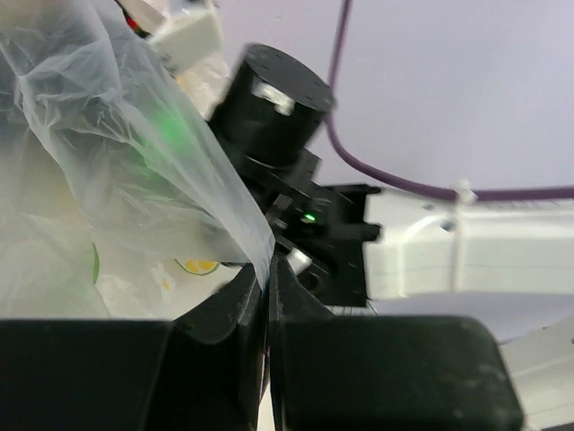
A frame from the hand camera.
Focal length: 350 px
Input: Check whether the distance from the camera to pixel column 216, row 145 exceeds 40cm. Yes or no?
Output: no
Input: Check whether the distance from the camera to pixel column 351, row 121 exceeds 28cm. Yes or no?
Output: yes
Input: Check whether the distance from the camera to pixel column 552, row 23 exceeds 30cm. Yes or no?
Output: yes
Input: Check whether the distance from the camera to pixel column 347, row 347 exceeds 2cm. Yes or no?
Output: yes
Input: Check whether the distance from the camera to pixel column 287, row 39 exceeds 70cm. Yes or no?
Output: no
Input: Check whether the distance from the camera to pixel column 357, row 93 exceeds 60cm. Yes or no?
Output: no
